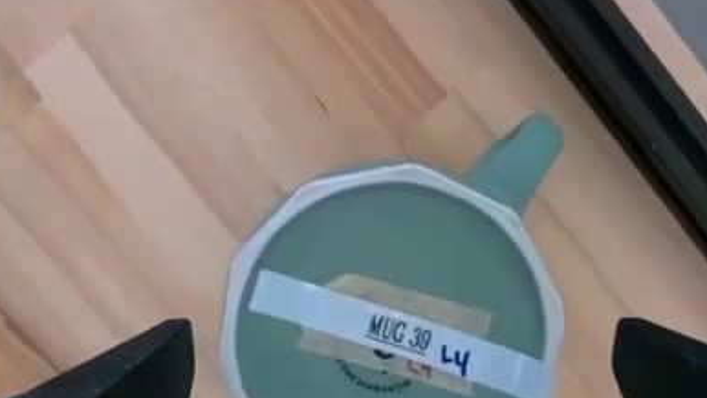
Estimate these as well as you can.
1. closer one? the spot at pixel (207, 90) / the spot at pixel (255, 360)
spot at pixel (255, 360)
2. From where this photo was taken, how far away is the spot at pixel (396, 48), in centimetres? Just the number.
21.7
3. For this image, determine the depth of the spot at pixel (630, 331). I need it in centimetres. Just the number.
10.1
4. What's the depth of the spot at pixel (612, 120) in this frame, in centimetres? Just the number.
21.0
5. From where the camera sits, does the spot at pixel (270, 232) lie nearer than the spot at pixel (44, 261)? Reply YES or NO.
YES.
6. Determine the distance from the spot at pixel (612, 120) to the spot at pixel (270, 232). I need it in centimetres. Just the number.
14.6
